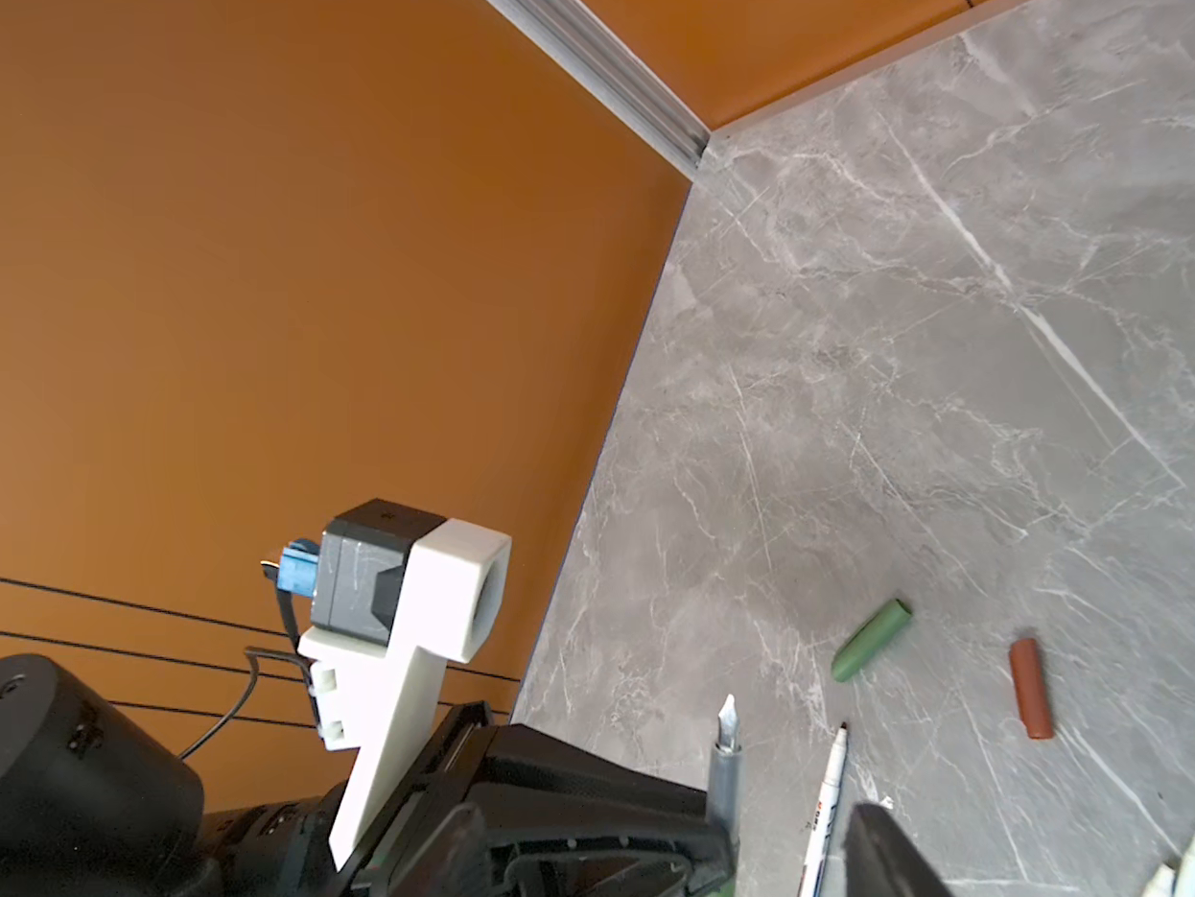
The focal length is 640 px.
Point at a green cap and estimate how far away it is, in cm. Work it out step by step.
Location: (871, 640)
Opposite edges: (831, 677), (907, 604)
Apparent size = √((907 − 831)² + (677 − 604)²) = 105 px
True size ≈ 6.0 cm
Depth = focal length × true size ÷ apparent size = 640 × 6.0 ÷ 105 = 36.6 cm
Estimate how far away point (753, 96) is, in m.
0.70
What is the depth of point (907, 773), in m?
0.34
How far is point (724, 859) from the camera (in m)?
0.19
